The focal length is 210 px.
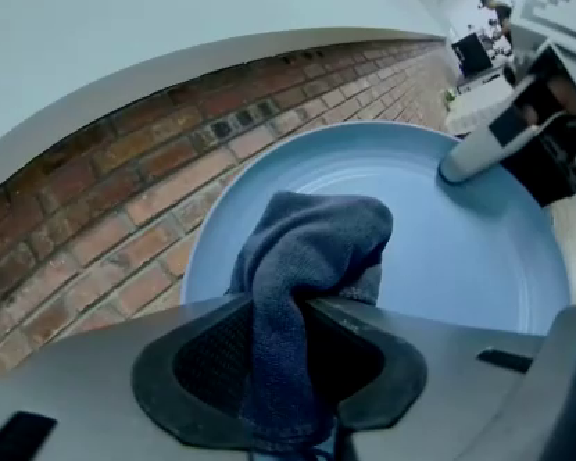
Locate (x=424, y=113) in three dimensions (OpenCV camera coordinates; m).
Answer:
(0.813, -0.650, 0.996)

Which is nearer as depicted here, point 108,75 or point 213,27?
point 108,75

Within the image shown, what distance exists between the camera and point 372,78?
2.444 ft

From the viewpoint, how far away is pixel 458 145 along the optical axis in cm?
13.1

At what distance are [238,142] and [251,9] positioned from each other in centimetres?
29.4

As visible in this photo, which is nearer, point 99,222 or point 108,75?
point 108,75

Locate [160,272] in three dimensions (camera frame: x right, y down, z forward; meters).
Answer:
(-0.227, 0.083, 0.341)

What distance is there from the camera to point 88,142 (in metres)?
0.267

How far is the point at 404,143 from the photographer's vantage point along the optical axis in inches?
6.16

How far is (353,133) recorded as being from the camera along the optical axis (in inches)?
6.17

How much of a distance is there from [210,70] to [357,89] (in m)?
0.589

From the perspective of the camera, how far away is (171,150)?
0.352 m

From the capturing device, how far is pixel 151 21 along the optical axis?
0.181m

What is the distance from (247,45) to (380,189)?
1.305 feet

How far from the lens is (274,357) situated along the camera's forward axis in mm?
95

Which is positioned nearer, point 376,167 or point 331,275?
point 331,275

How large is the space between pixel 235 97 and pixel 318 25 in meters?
0.300

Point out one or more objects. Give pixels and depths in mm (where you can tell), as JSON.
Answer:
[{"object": "blue cloth", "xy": [310, 245], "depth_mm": 103}, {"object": "plate", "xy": [476, 271]}]
